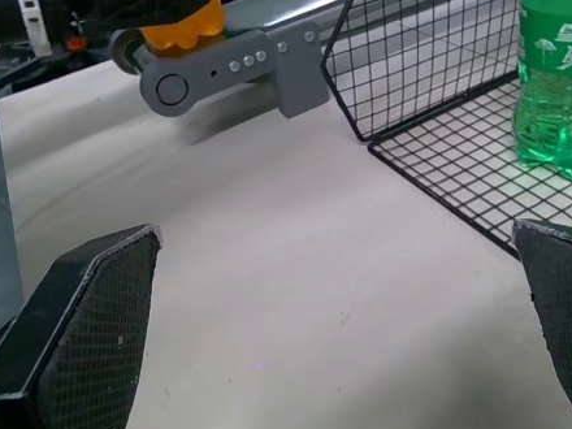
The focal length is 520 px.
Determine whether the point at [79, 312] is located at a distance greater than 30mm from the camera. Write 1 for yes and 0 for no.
1
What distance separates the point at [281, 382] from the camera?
223mm
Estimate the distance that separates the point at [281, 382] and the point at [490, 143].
214mm
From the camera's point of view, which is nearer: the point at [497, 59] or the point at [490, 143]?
The point at [490, 143]
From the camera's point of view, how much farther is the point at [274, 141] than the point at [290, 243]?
94mm
